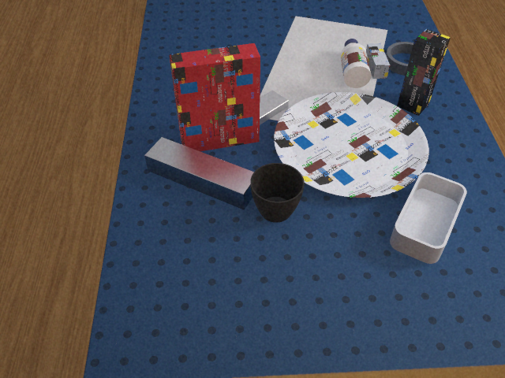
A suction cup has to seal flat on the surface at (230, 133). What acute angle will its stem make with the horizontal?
0°
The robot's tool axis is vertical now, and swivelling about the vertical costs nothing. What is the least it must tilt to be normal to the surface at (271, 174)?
81°
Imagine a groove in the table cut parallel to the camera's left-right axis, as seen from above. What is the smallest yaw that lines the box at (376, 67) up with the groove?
86°
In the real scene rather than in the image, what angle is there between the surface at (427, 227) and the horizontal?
0°
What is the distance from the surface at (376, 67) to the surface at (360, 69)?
5.4 centimetres
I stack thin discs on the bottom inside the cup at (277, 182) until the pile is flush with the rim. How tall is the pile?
6.4 centimetres
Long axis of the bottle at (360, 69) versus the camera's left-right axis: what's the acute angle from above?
89°
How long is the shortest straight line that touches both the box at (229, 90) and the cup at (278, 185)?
12.3 centimetres
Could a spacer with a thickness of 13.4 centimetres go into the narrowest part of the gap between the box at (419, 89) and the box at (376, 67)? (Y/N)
N
